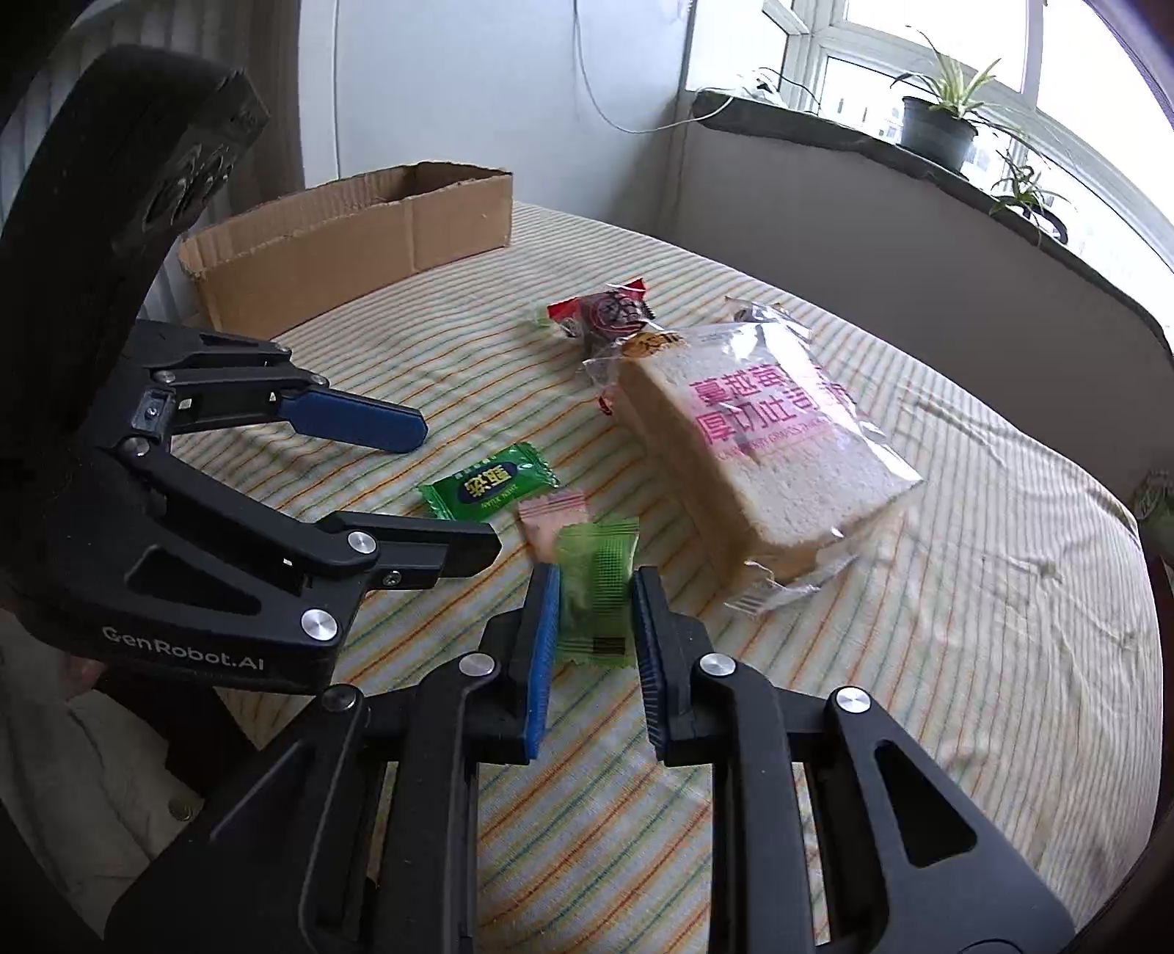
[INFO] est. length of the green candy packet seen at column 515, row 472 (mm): 45
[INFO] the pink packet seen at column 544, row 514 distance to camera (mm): 151
